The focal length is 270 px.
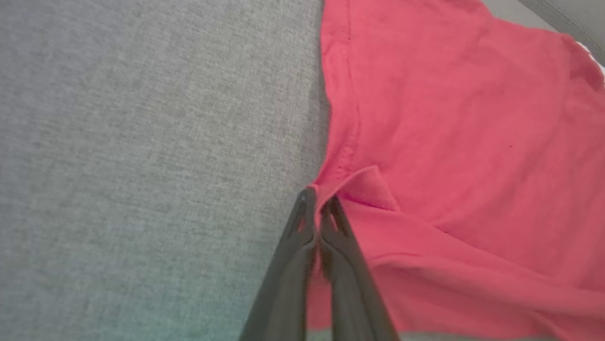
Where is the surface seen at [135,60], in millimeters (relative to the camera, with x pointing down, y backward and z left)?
(-45, -112, 68)

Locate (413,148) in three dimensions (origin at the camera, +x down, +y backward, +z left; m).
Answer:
(-0.012, -0.141, -0.059)

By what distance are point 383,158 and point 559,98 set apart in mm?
167

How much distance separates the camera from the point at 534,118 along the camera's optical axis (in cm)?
17.4

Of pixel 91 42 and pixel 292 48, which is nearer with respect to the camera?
pixel 91 42

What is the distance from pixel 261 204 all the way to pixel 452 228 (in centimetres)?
9.8

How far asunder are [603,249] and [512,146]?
0.365 feet

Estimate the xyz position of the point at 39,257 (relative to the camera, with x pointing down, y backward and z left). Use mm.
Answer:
(29, -88, 87)

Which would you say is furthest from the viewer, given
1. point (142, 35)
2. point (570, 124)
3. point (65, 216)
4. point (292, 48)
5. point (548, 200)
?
point (570, 124)

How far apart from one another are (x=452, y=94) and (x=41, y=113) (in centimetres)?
19.8

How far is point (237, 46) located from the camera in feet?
0.417

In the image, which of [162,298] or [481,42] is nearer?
[162,298]

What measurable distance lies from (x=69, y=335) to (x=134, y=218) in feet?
0.137

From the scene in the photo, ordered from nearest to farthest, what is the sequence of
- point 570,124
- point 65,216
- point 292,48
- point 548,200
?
point 65,216, point 292,48, point 548,200, point 570,124

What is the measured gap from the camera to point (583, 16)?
410 mm

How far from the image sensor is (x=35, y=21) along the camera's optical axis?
4.16 inches

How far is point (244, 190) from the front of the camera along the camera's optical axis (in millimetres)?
112

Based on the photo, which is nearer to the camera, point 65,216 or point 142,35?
point 65,216

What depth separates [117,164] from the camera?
101mm

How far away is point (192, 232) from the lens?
0.103 meters

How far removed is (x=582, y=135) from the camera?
0.646ft

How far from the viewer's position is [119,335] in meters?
0.089

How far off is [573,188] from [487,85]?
10.1 centimetres
